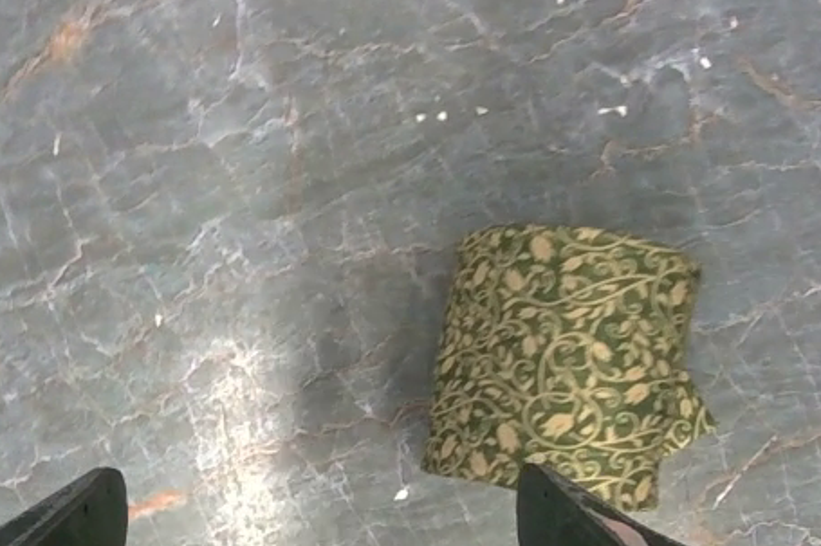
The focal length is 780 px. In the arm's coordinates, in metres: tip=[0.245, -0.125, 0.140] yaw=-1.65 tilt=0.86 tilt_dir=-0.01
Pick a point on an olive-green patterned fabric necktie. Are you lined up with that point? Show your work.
Olive-green patterned fabric necktie: at (562, 386)
Going straight down, the gripper lands at: (348, 431)
Offset right in the picture ≈ 0.059 m
Offset up in the picture ≈ 0.018 m
Picture right, in the arm's axes = (cos(yaw), sin(yaw)) = (cos(-1.65), sin(-1.65)) = (-0.079, -0.997)
Picture up, in the arm's axes = (-sin(yaw), cos(yaw)) = (0.997, -0.079)
Move = offset right × picture right + offset up × picture up = 0.059 × (-0.079, -0.997) + 0.018 × (0.997, -0.079) = (0.013, -0.060) m
Goal = tip + move = (0.245, -0.125) + (0.013, -0.060) = (0.258, -0.185) m
Length of the move = √(0.013² + (-0.060)²) = 0.061 m
Lined up (within 0.02 m)? 0.061 ≥ 0.02, so no
